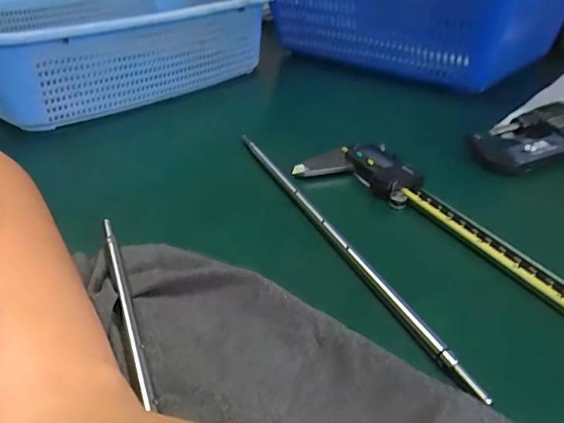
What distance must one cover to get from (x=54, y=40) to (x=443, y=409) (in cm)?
37.5

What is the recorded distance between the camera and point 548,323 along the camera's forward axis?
9.22 inches

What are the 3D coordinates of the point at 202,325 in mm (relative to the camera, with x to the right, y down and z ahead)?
(-37, 54, 224)

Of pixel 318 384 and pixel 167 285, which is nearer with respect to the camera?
pixel 318 384

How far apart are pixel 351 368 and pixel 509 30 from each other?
16.46 inches

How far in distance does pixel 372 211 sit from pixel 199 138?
0.263 m

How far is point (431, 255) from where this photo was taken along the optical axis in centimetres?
29.0

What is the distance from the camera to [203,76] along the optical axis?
1.656 ft

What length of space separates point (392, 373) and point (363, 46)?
0.439 meters

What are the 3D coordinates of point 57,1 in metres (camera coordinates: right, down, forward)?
(-0.248, -0.232, 0.525)

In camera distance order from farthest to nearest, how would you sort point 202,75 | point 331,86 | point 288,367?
point 331,86 > point 202,75 > point 288,367

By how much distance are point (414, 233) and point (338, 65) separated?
12.84 inches

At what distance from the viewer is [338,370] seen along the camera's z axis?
199mm

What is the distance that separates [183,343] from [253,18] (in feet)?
1.221

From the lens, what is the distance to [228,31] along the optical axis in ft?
1.589

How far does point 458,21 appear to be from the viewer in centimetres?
44.0

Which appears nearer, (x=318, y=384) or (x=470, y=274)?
(x=318, y=384)

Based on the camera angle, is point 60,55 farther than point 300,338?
Yes

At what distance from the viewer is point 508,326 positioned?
24.9 centimetres

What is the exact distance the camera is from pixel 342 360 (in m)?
0.201

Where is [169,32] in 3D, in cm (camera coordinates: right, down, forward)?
(-10.5, -16.8, 44.4)

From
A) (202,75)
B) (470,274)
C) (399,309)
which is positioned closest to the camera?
(399,309)

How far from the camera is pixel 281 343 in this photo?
0.215 meters
